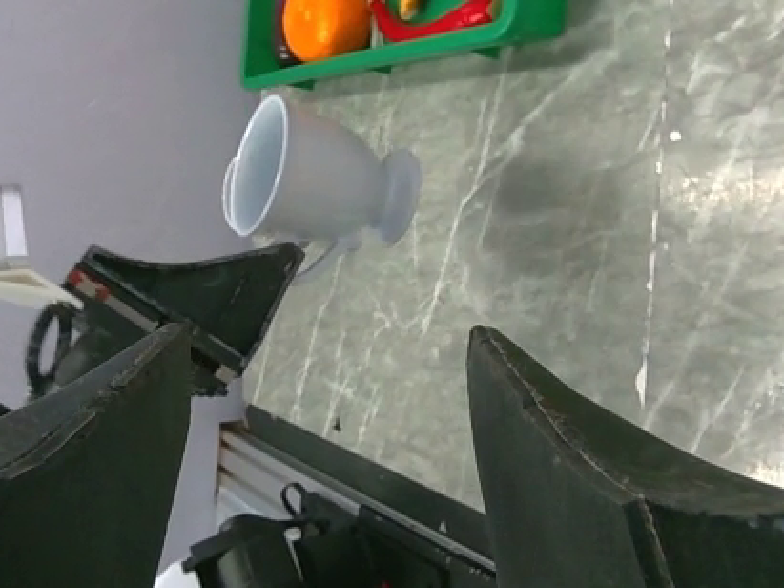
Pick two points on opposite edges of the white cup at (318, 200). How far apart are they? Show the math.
Physical size ≈ 11.8 cm
Opposite edges: (229, 163), (401, 235)
Size in the image = sqrt((401 - 229)^2 + (235 - 163)^2) = 186 px
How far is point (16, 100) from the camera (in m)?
0.73
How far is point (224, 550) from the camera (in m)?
0.55
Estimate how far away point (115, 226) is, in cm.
78.8
